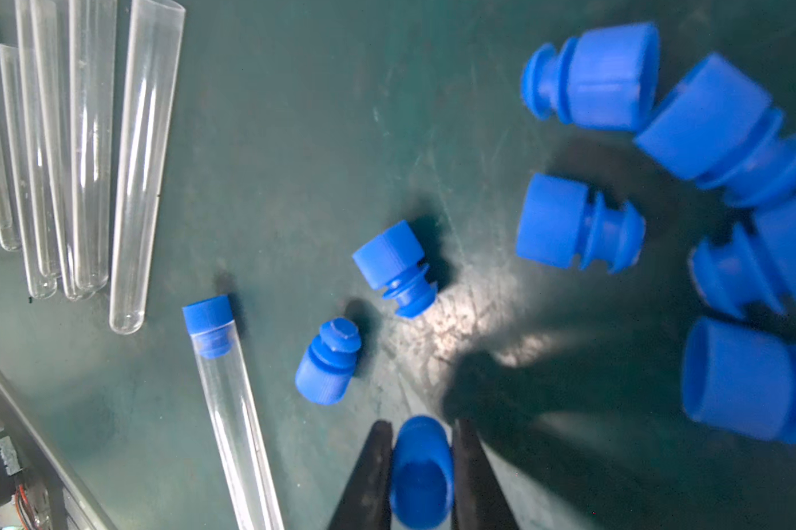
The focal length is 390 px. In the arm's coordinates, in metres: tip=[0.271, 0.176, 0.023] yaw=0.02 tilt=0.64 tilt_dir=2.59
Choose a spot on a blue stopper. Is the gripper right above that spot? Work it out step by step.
Blue stopper: pixel (421, 478)
Where the gripper would land: (445, 414)
Gap right in the image ~ 0.008 m, ignoring height (the point only appears left of the landing spot because of the viewpoint)
Gap up in the image ~ 0.003 m
Image right, in the arm's axes = (cos(yaw), sin(yaw)) = (cos(0.02), sin(0.02)) = (1.000, 0.020)
Image up, in the arm's axes = (-sin(yaw), cos(yaw)) = (-0.020, 1.000)
Move = gap right * image right + gap up * image up = 0.008 * (1.000, 0.020) + 0.003 * (-0.020, 1.000) = (0.008, 0.003) m
New position = tip + move = (0.271, 0.176) + (0.008, 0.003) = (0.279, 0.179) m
Distance to move = sqrt(0.008**2 + 0.003**2) = 0.009 m
Lined up (within 0.02 m)? 0.009 < 0.02, so yes
